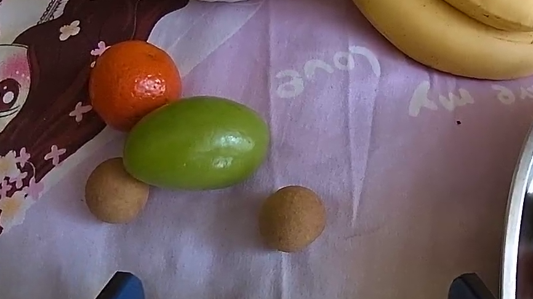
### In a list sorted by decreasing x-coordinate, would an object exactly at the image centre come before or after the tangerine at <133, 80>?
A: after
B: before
B

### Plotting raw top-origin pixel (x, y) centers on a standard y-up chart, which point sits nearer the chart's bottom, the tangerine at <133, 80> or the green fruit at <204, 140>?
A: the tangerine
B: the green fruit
A

